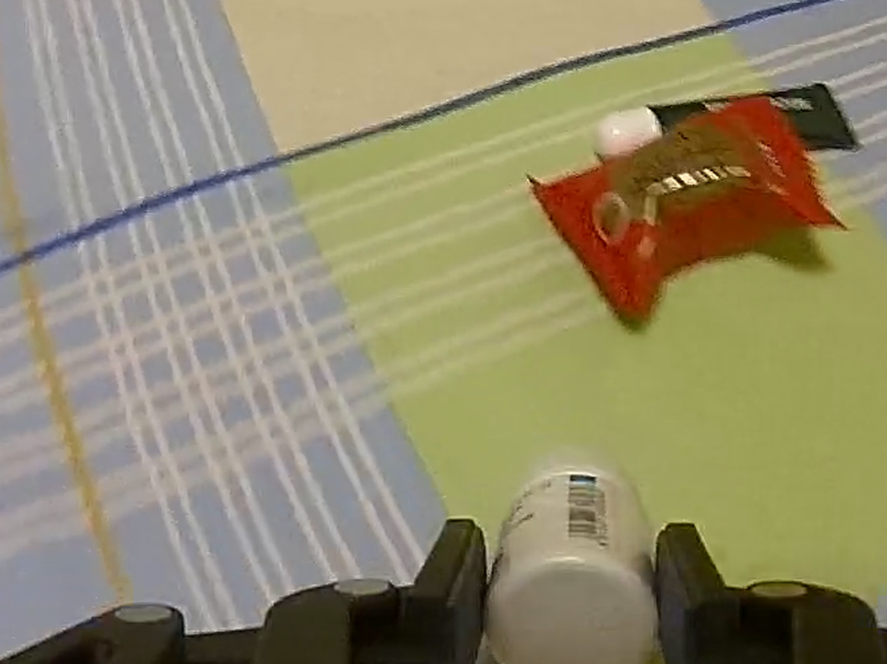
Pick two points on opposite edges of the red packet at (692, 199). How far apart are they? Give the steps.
True size: about 6.6 cm
Edges: (576, 254), (803, 147)
Size in pixels = sqrt((803 - 576)^2 + (254 - 147)^2) = 251 px
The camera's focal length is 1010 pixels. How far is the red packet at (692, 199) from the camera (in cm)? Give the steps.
Distance from the camera = focal length * true size / size in pixels = 1010 * 6.6 / 251 = 26.6 cm
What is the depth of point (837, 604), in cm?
9.5
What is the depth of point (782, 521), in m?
0.23
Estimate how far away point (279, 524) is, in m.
0.21
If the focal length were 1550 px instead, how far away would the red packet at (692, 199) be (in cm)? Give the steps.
Distance from the camera = focal length * true size / size in pixels = 1550 * 6.6 / 251 = 40.8 cm
